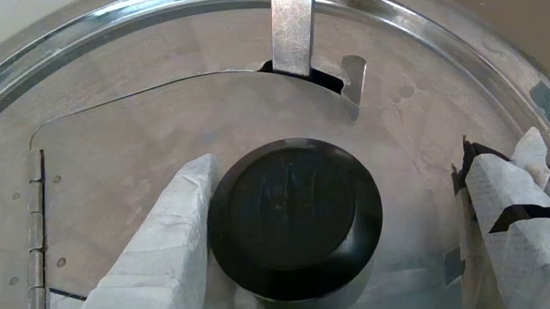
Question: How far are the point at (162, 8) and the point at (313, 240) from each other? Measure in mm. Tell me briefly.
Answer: About 100 mm apart.

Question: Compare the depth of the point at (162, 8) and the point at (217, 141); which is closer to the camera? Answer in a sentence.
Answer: The point at (217, 141) is closest.

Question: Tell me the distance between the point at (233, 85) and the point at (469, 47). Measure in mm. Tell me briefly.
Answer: ~62 mm

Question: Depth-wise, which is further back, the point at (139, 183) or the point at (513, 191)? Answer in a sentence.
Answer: My answer is the point at (139, 183).

